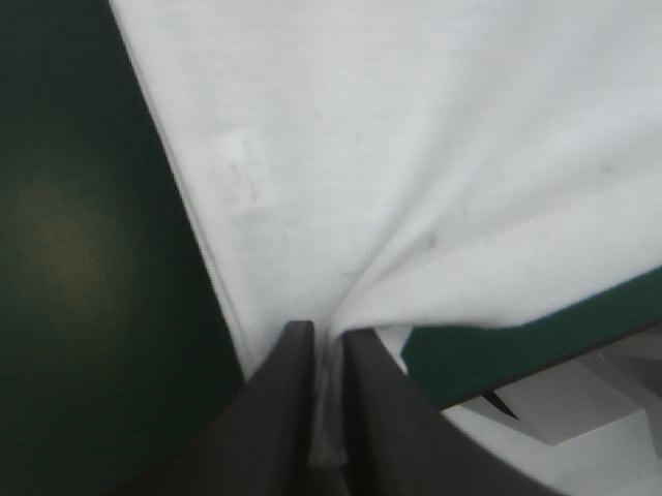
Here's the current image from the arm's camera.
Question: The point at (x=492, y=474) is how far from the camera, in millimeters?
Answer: 62 millimeters

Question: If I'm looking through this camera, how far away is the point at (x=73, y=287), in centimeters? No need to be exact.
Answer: 16 centimeters

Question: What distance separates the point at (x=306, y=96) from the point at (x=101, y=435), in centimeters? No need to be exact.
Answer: 12 centimeters

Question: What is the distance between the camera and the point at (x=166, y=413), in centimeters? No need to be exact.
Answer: 16 centimeters

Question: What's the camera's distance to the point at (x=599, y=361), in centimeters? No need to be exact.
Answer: 42 centimeters

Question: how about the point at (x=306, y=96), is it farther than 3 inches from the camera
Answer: yes

